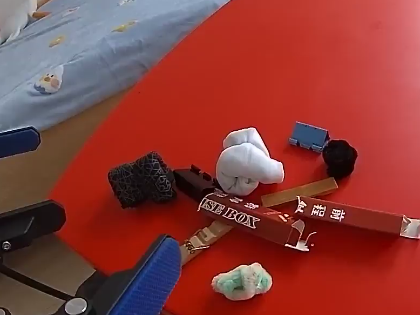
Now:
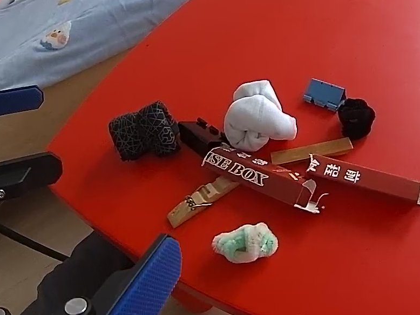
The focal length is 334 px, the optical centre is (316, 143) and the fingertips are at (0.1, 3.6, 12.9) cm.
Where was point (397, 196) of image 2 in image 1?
[380, 231]
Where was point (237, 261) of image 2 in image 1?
[236, 298]
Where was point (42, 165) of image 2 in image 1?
[45, 213]
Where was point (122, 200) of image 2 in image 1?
[125, 244]
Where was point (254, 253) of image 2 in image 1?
[250, 291]
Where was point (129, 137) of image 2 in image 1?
[128, 186]
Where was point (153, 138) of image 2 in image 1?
[150, 186]
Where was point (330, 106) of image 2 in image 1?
[314, 148]
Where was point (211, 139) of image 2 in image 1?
[205, 185]
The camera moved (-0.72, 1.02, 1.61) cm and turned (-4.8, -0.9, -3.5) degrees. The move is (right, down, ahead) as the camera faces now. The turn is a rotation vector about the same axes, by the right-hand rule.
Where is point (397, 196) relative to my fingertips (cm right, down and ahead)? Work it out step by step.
In image 1: (380, 231)
Lens distortion: small
Corrected for the turn = (380, 231) rotated by (4.8, 0.9, 3.5) degrees = (380, 206)
Parallax in x = 380 - 397 = -17 px
Pixels from centre = 380 - 316 = 64 px
Depth = (focal length * move right - pixels from centre * move ahead) / parallax = (334 * (-0.72) - 64 * 1.61) / (-17) = (-240.48 - 103.04) / (-17) = -343.52 / (-17) = 20.2 cm
Right of the camera = (x - centre x) * depth / focal length = (397 - 316) * 20.2 / 334 = 4.9 cm
Down from the camera = (y - centre y) * depth / focal length = (196 - 143) * 20.2 / 334 = 3.2 cm
Offset = (right, down, depth) - fingertips = (4.9, 3.2, 20.2) - (0.1, 3.6, 12.9) = (4.8, -0.4, 7.3) cm
Between the fingers? no
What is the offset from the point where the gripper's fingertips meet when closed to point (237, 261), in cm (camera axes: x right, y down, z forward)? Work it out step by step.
In image 1: (236, 298)
Lens distortion: too large to triangulate
Estimated depth: about 18.4 cm
Right of the camera: about -4.6 cm
Down from the camera: about 6.9 cm
Offset = (right, down, depth) - fingertips = (-4.6, 6.9, 18.4) - (0.1, 3.6, 12.9) = (-4.7, 3.3, 5.5) cm
Between the fingers? no
